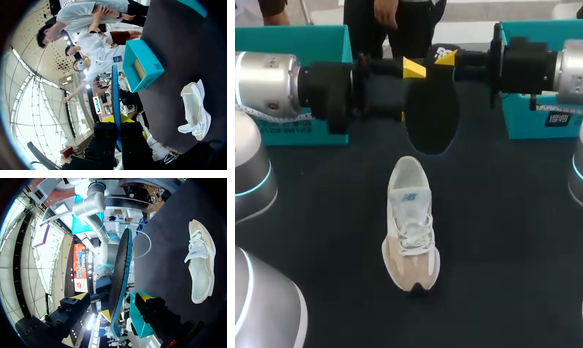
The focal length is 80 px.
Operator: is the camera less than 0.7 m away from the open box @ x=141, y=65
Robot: Yes.
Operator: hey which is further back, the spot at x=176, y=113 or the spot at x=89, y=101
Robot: The spot at x=89, y=101.
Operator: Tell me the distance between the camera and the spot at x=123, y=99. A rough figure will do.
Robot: 1.8 m.
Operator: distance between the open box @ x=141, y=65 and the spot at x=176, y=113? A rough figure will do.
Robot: 0.4 m.
